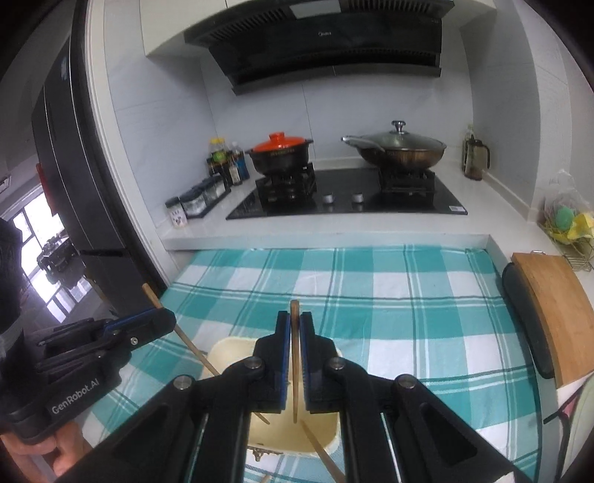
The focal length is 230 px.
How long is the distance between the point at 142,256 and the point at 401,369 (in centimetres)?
84.5

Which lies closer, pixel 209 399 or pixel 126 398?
pixel 209 399

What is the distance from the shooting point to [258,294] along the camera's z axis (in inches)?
19.48

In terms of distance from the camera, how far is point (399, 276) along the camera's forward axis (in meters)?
0.450

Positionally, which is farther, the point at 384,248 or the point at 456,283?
the point at 384,248

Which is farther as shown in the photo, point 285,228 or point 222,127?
point 222,127

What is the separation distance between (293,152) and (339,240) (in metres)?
0.348

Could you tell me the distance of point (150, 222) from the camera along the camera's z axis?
2.171ft

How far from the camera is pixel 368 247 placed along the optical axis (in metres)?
0.537

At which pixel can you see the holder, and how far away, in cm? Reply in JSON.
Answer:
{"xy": [223, 349], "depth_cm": 25.8}

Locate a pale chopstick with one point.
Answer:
(295, 334)

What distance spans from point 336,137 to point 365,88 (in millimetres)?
267

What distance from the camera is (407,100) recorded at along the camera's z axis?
703 millimetres

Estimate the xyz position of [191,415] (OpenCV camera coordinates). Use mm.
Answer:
(-32, 49, 53)

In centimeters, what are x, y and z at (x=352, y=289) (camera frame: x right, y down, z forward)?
(12.1, 6.7, 45.2)

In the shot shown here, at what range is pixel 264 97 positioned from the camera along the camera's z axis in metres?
0.846

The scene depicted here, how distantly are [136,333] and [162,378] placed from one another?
0.328 meters

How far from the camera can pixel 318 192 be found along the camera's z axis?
74.2 cm

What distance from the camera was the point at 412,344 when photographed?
323 mm
